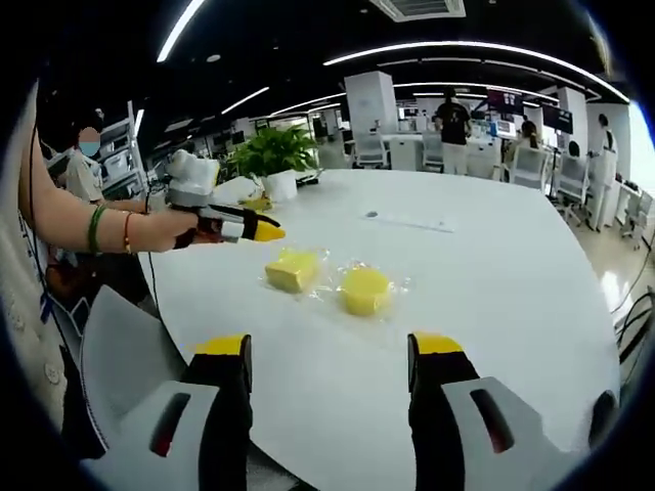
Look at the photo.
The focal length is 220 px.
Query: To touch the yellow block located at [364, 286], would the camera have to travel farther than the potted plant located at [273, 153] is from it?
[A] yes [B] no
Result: B
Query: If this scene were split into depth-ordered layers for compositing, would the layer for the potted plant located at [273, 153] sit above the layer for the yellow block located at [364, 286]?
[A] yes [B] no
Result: B
